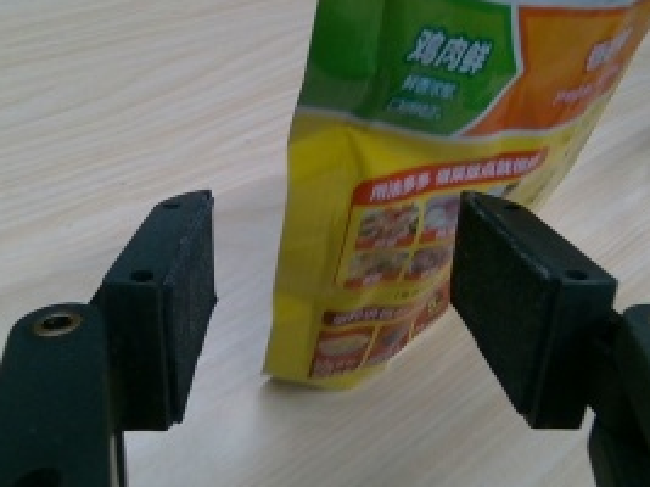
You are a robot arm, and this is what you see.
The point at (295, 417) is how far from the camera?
0.172 m
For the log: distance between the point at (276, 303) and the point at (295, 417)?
0.053 m
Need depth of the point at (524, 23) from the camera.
0.095 m
